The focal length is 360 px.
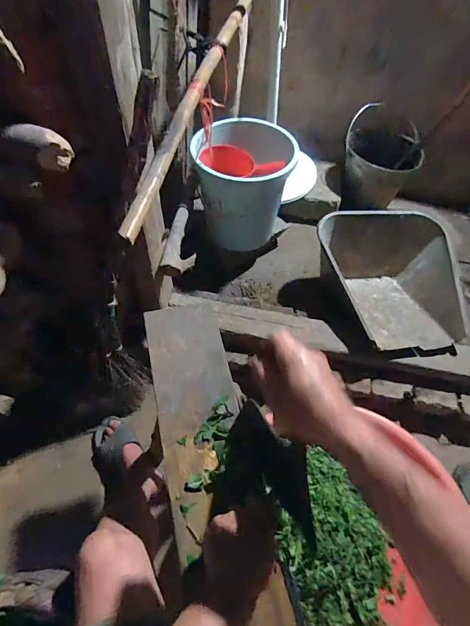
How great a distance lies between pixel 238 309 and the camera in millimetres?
1104

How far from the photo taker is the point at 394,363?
1033mm

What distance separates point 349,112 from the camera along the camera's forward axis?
5.166ft

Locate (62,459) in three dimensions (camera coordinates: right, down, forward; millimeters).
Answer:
(-467, 397, 975)

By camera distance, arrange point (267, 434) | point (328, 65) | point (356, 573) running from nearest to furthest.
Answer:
point (267, 434), point (356, 573), point (328, 65)

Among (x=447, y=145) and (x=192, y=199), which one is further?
(x=447, y=145)

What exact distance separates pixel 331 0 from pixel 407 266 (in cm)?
101.9

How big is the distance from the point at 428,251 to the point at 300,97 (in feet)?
2.866

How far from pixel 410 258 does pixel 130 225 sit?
106.7 centimetres

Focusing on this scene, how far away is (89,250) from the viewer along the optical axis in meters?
0.752

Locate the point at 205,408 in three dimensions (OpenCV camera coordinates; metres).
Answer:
(-0.050, 0.163, 0.615)

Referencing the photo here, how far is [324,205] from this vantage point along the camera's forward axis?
150.7 cm

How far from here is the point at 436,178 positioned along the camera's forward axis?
1.740 meters

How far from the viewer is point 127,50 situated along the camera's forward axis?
0.550m

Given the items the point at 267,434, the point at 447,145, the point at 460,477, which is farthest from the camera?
the point at 447,145

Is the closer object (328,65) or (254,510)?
(254,510)

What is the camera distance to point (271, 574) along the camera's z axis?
49.0cm

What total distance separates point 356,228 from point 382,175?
0.376 metres

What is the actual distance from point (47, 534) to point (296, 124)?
5.758ft

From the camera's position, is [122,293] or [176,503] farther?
[122,293]

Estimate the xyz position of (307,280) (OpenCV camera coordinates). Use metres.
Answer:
(0.275, -0.123, 1.353)

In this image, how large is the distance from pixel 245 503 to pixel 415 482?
32.0 cm

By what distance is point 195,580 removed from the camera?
0.488 metres
